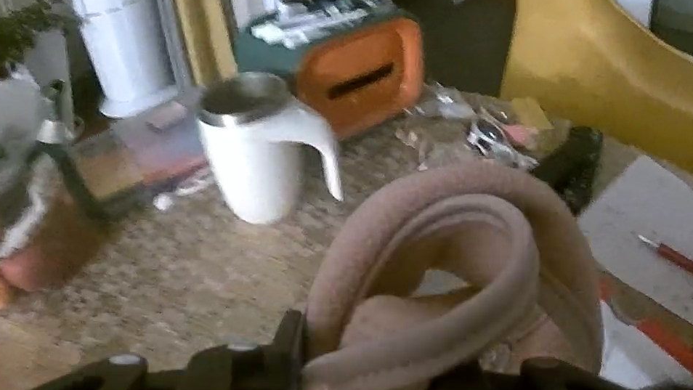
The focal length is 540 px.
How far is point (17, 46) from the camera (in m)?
1.43
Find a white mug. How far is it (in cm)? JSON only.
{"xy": [255, 129], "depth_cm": 48.4}
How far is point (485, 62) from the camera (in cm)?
210.0
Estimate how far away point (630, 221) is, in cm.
49.6
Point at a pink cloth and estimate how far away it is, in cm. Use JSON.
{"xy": [481, 221], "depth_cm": 11.5}
